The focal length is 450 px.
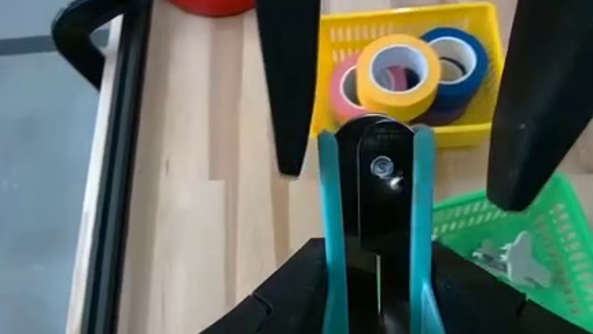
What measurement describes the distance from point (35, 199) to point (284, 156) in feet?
5.101

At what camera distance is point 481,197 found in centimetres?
29.3

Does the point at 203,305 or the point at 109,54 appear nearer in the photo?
the point at 203,305

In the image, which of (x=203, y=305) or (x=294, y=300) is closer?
(x=294, y=300)

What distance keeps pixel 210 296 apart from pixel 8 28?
177.6cm

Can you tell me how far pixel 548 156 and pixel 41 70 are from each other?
5.956 feet

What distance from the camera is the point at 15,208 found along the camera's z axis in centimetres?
141.4

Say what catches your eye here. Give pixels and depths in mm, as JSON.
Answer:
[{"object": "small teal-and-black stapler", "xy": [372, 202], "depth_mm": 89}]

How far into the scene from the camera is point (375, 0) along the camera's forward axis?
44.2 cm

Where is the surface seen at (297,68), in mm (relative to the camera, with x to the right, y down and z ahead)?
(0, -16, 73)

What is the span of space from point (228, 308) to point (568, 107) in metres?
0.322

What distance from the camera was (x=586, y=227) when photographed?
272 millimetres

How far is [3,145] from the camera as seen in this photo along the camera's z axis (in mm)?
1516

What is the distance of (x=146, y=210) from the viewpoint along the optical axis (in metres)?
0.396

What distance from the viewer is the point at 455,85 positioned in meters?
0.335

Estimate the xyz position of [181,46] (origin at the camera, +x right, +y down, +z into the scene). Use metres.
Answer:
(-0.112, -0.119, 0.459)

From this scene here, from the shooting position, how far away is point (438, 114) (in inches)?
13.92
